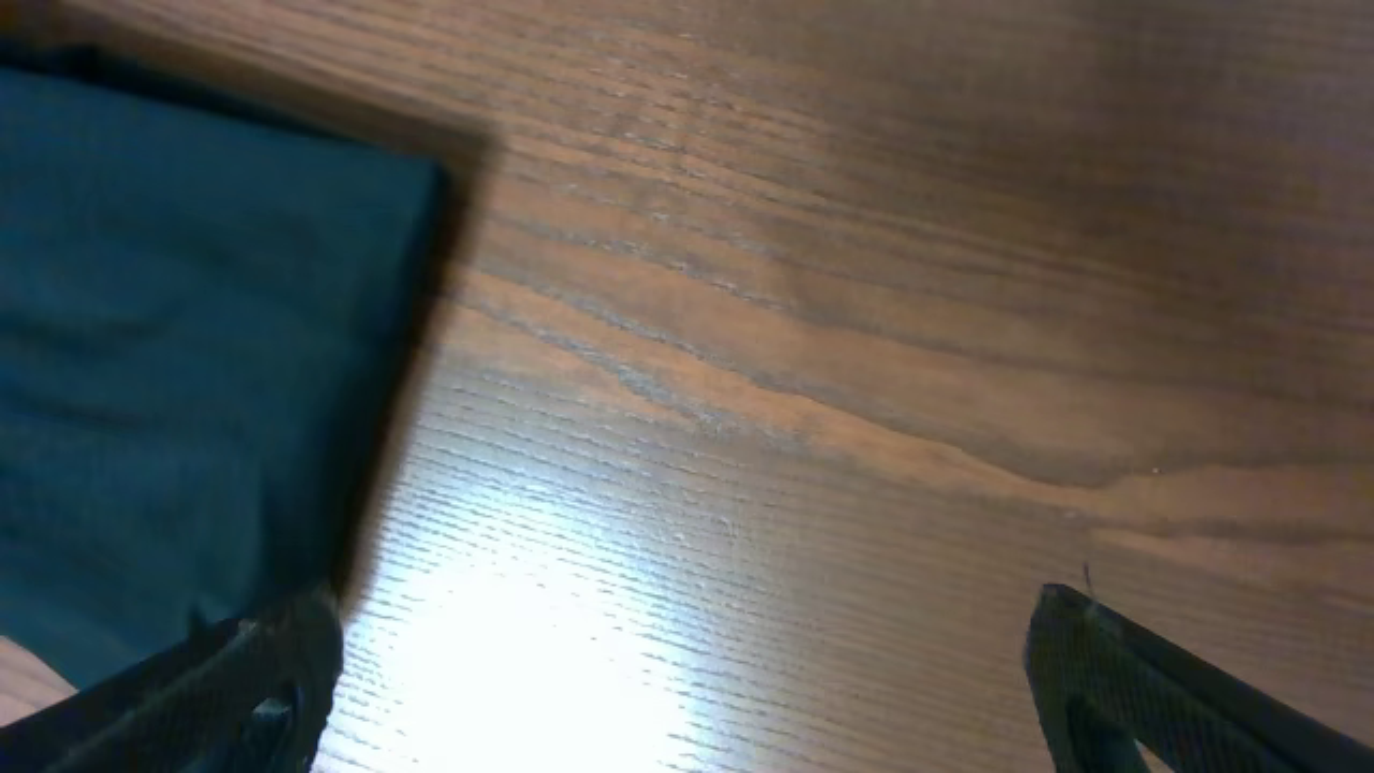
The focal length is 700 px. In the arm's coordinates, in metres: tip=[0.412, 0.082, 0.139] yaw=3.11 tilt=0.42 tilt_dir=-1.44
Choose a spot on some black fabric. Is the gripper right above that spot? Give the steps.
Black fabric: at (217, 235)
Where the gripper would land: (712, 479)
Gap right in the picture ≈ -0.171 m
Gap up in the picture ≈ 0.083 m
Picture right, in the arm's axes = (cos(yaw), sin(yaw)) = (cos(3.11), sin(3.11)) = (-1.000, 0.032)
Picture up, in the arm's axes = (-sin(yaw), cos(yaw)) = (-0.032, -1.000)
Move = gap right × picture right + gap up × picture up = -0.171 × (-1.000, 0.032) + 0.083 × (-0.032, -1.000) = (0.168, -0.088) m
Goal = tip + move = (0.412, 0.082) + (0.168, -0.088) = (0.580, -0.006) m
Distance to move = √(0.168² + (-0.088)²) = 0.190 m
Lined up (within 0.02 m)? 0.190 ≥ 0.02, so no
